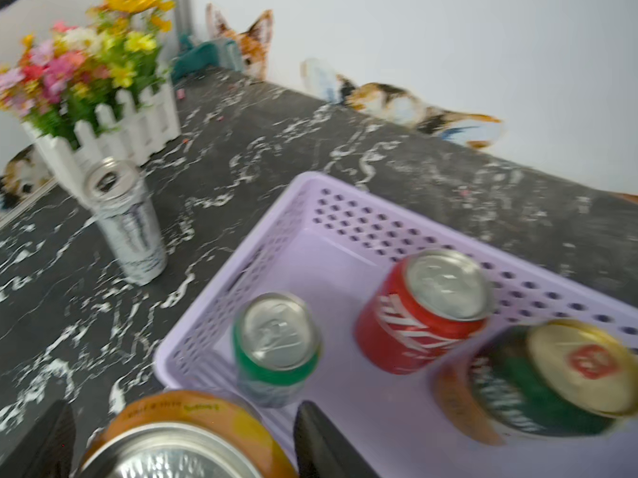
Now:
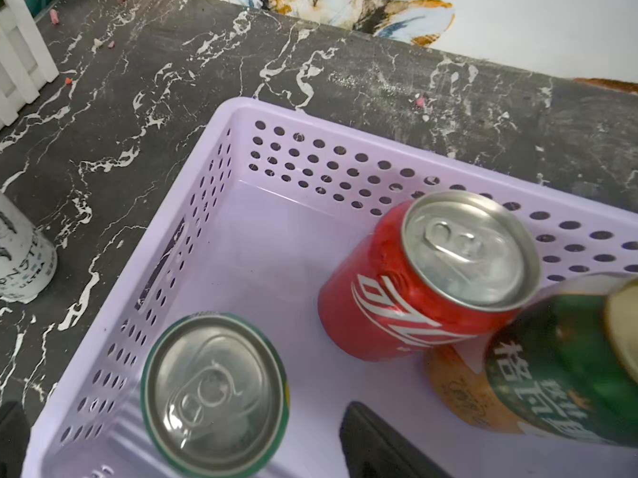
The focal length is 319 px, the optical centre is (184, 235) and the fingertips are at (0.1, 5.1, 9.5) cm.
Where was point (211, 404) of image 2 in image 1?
[275, 336]
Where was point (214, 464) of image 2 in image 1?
[273, 366]
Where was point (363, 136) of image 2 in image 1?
[400, 209]
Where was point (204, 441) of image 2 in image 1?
[268, 354]
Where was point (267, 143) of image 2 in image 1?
[329, 205]
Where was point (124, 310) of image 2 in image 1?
[221, 291]
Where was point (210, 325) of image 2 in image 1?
[279, 298]
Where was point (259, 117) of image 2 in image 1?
[326, 186]
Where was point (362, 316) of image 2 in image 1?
[380, 329]
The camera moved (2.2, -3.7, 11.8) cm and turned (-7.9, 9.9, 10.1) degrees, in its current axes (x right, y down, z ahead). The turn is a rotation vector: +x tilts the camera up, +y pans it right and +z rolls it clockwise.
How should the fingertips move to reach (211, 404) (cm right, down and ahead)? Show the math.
Same point in image 1: (275, 336)
Lens distortion: small
Without the rotation = (275, 336) rotated by (7.9, -9.9, -10.1) degrees = (227, 275)
Parallax in y = 275 - 404 = -129 px
Pixels from centre = 275 - 235 = 40 px
Depth = (focal length * move down - pixels from centre * move ahead) / parallax = (319 * (-3.7) - 40 * 11.8) / (-129) = (-1180.3 - 472) / (-129) = -1652.3 / (-129) = 12.8 cm
Right of the camera: about 1.1 cm
Down from the camera: about 6.3 cm
From the fingertips = (right, down, depth) - fingertips = (1.1, 6.3, 12.8) - (0.1, 5.1, 9.5) = (1.0, 1.2, 3.3) cm
Is that point where the fingertips would close? no
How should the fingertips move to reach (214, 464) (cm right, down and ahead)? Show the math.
Same point in image 1: (273, 366)
Lens distortion: small
Without the rotation = (273, 366) rotated by (7.9, -9.9, -10.1) degrees = (230, 302)
Parallax in y = 302 - 464 = -162 px
Pixels from centre = 302 - 235 = 67 px
Depth = (focal length * move down - pixels from centre * move ahead) / parallax = (319 * (-3.7) - 67 * 11.8) / (-162) = (-1180.3 - 790.6) / (-162) = -1970.9 / (-162) = 12.2 cm
Right of the camera: about 1.1 cm
Down from the camera: about 8.2 cm
From the fingertips = (right, down, depth) - fingertips = (1.1, 8.2, 12.2) - (0.1, 5.1, 9.5) = (1.0, 3.1, 2.7) cm
Is that point where the fingertips would close? no
